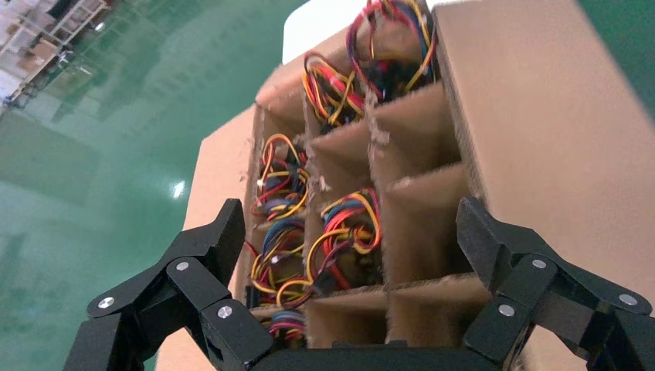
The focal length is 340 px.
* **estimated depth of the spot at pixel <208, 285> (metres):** 0.098
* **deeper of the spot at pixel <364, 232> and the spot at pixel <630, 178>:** spot at pixel <364, 232>
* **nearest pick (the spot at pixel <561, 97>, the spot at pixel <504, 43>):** spot at pixel <561, 97>
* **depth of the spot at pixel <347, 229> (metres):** 0.324
